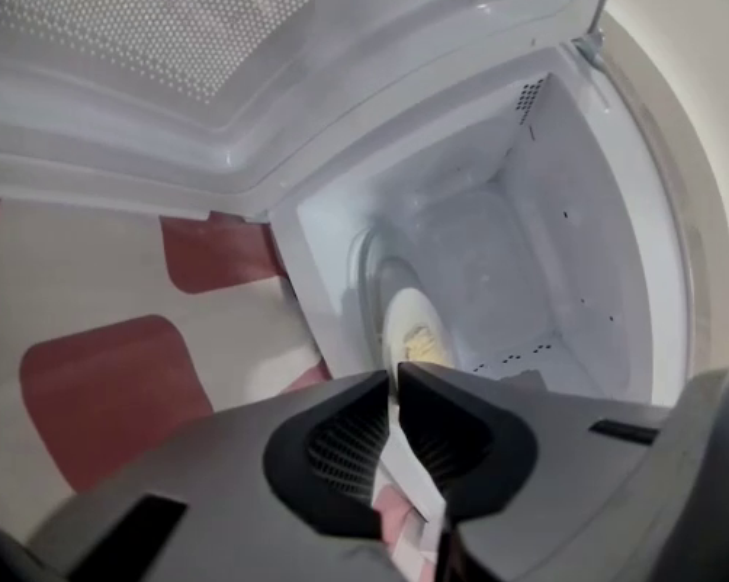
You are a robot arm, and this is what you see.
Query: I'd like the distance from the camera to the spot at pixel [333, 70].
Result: around 2.3 in
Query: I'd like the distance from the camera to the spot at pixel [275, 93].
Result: around 2.5 in
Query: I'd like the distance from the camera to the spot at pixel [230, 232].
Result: around 5.5 in
